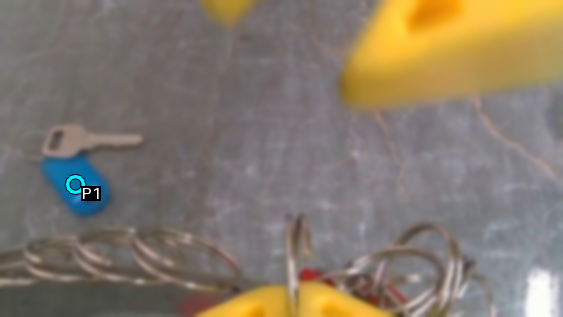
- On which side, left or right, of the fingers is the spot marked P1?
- left
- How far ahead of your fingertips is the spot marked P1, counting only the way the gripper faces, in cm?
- 15.6 cm
